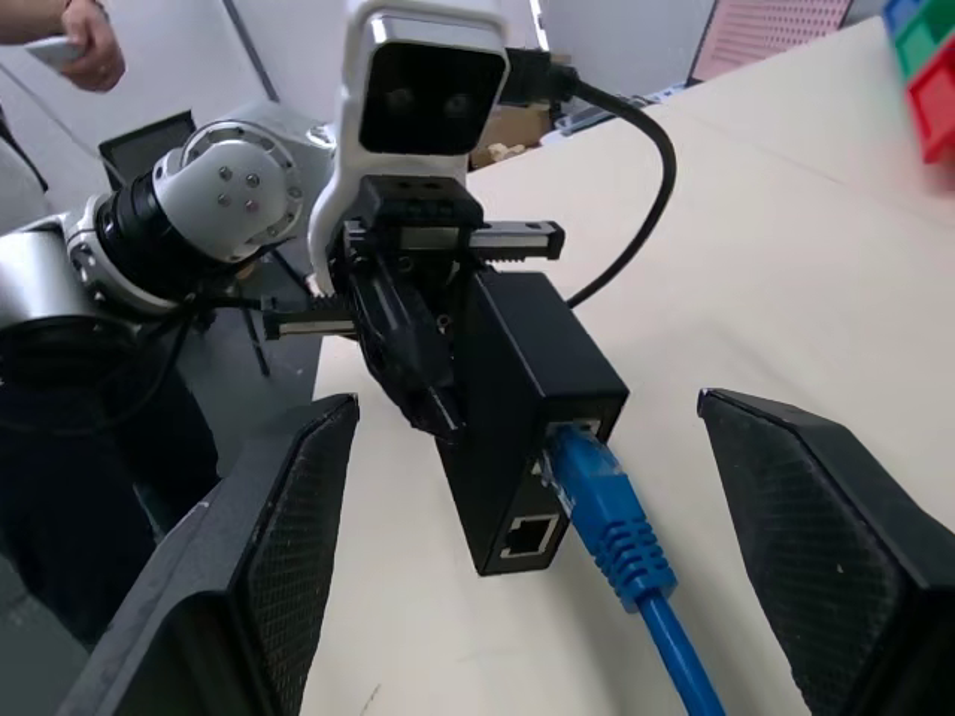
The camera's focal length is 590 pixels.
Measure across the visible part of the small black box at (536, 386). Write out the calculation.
True span ≈ 7.0 cm
Edges: (515, 570), (549, 283)
Span in the image = sqrt((549 - 515)^2 + (570 - 283)^2) = 289 px
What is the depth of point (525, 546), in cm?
13.9
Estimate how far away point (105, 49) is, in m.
0.75
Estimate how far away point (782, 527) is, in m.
0.08
